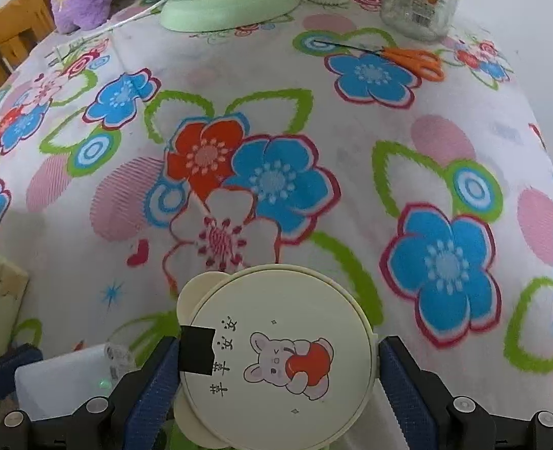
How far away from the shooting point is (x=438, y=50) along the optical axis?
0.266 meters

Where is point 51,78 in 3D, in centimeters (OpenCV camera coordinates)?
(-27.8, -19.2, 28.6)

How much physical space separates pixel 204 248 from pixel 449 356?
0.143m

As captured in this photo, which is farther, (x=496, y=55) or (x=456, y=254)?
(x=496, y=55)

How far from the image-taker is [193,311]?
112 mm

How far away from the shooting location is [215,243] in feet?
0.552

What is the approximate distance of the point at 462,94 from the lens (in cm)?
22.9

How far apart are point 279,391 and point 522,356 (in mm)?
145

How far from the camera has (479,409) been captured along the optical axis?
60mm

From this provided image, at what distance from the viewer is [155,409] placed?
0.079 meters

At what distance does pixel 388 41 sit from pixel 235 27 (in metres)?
0.159

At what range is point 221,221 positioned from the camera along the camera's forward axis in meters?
0.174

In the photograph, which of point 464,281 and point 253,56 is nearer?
point 464,281

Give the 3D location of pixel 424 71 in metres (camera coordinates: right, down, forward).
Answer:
(0.136, -0.147, 0.244)

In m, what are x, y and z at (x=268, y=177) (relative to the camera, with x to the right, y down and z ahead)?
(-0.005, -0.029, 0.187)

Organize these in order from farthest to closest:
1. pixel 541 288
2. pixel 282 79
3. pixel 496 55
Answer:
pixel 496 55 > pixel 282 79 > pixel 541 288

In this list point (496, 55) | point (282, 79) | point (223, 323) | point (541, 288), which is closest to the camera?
point (223, 323)

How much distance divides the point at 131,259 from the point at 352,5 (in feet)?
1.241

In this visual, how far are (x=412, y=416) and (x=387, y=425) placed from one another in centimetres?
6.2

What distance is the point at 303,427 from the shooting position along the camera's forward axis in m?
0.093

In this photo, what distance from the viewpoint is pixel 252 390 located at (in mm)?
99

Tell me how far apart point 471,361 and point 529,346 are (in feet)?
0.152
